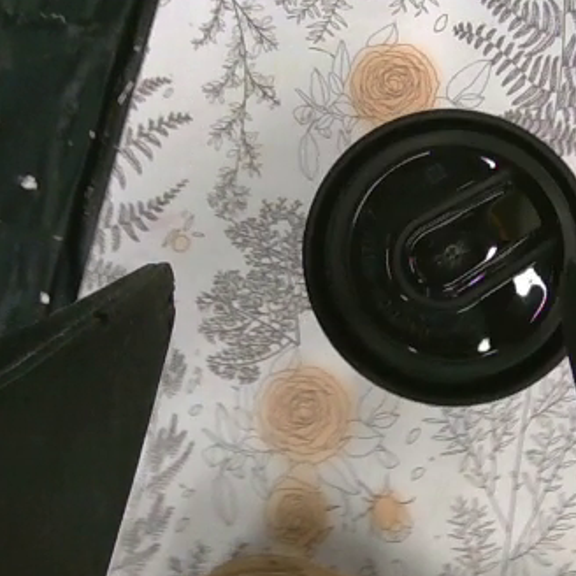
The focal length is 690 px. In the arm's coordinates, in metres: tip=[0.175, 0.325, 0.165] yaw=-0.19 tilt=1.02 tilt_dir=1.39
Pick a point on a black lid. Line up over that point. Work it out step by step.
Black lid: at (448, 223)
Spot straight below the gripper: (371, 283)
Offset right in the picture ≈ 0.021 m
Offset up in the picture ≈ 0.016 m
Picture right, in the arm's axes = (cos(yaw), sin(yaw)) = (cos(-0.19), sin(-0.19)) = (0.982, -0.189)
Picture up, in the arm's axes = (-sin(yaw), cos(yaw)) = (0.189, 0.982)
Move = offset right × picture right + offset up × picture up = 0.021 × (0.982, -0.189) + 0.016 × (0.189, 0.982) = (0.024, 0.012) m
Target = tip + move = (0.175, 0.325) + (0.024, 0.012) = (0.199, 0.337) m
Distance to move = √(0.024² + 0.012²) = 0.027 m
Lined up before the move (within 0.02 m)? 0.027 ≥ 0.02, so no
